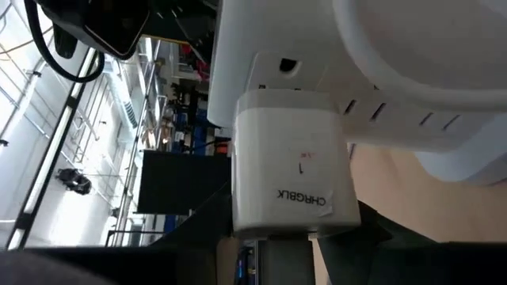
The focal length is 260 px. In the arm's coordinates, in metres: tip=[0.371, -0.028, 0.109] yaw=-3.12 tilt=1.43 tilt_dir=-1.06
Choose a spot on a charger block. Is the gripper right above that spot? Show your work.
Charger block: at (289, 161)
Going straight down, the gripper lands at: (488, 221)
Error right in the image ≈ 0.037 m (as if seen from straight overhead; perspective puts the point's pixel left of the landing spot)
Error up in the image ≈ -0.014 m (as if seen from straight overhead; perspective puts the point's pixel above the landing spot)
Image right, in the arm's axes = (cos(yaw), sin(yaw)) = (cos(-3.12), sin(-3.12)) = (-1.000, -0.022)
Image up, in the arm's axes = (-sin(yaw), cos(yaw)) = (0.022, -1.000)
Move = error right * image right + error up * image up = 0.037 * (-1.000, -0.022) + (-0.014) * (0.022, -1.000) = (-0.037, 0.013) m
Goal = tip + move = (0.371, -0.028) + (-0.037, 0.013) = (0.334, -0.015) m
Length of the move = sqrt((-0.037)^2 + 0.013^2) = 0.039 m
Lined up (within 0.02 m)? 0.039 >= 0.02, so no
